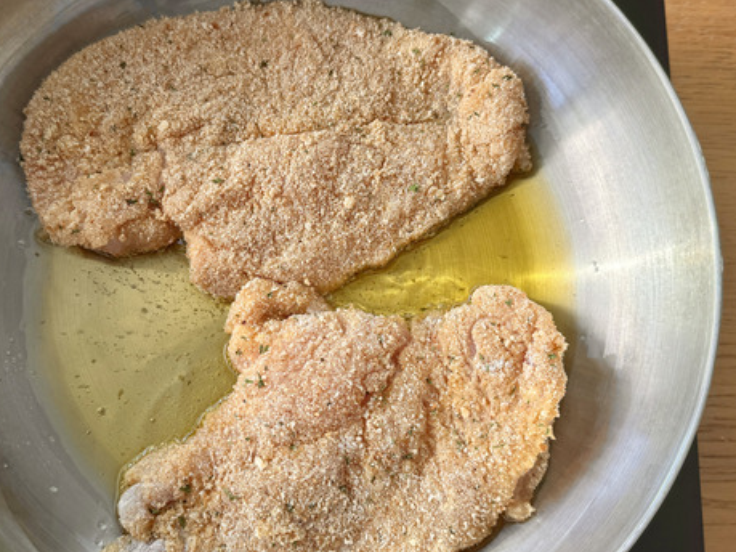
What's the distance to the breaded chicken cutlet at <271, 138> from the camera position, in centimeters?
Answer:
32.6
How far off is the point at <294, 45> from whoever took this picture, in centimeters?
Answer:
33.1
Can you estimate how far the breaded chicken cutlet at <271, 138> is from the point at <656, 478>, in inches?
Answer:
7.0
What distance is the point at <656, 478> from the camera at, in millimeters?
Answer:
296
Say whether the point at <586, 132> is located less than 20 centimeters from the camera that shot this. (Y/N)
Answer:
N
